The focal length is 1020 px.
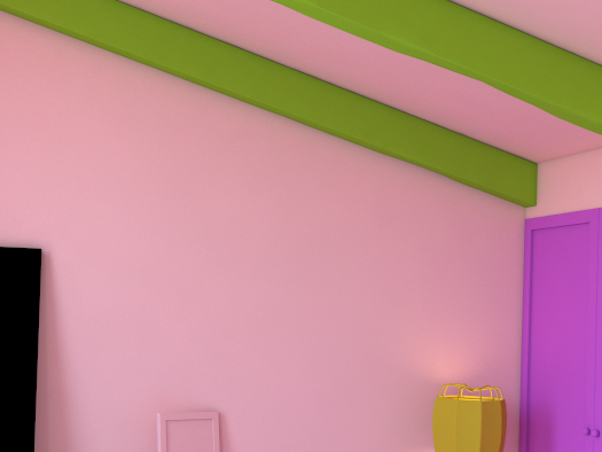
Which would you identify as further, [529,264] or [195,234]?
[529,264]

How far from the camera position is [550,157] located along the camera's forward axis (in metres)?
6.57

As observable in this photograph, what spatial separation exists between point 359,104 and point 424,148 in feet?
1.68

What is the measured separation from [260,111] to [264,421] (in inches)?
75.5

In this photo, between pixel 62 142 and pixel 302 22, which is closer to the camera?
pixel 302 22

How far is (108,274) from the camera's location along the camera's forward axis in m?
5.99

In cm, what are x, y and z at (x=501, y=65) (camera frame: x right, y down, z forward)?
(93, -74, 477)

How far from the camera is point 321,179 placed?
21.1ft

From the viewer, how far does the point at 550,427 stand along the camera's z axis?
21.1 ft

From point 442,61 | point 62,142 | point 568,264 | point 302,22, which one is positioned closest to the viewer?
point 442,61

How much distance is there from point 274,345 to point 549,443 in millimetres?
1858

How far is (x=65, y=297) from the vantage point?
5897 millimetres

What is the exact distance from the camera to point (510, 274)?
22.3ft

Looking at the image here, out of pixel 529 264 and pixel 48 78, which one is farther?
pixel 529 264

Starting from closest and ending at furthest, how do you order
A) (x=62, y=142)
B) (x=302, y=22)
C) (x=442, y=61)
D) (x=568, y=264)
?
1. (x=442, y=61)
2. (x=302, y=22)
3. (x=62, y=142)
4. (x=568, y=264)

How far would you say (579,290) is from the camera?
20.5 ft

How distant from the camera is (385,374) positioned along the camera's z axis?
648 centimetres

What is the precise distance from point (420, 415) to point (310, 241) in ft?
4.40

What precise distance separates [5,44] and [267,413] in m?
2.69

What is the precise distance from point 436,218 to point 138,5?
2320 mm

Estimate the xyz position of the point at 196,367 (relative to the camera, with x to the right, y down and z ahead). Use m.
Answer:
(-0.63, 0.86, 6.11)

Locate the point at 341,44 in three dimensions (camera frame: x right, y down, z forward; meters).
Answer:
(0.22, -1.00, 5.65)

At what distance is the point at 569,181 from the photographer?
6409 millimetres
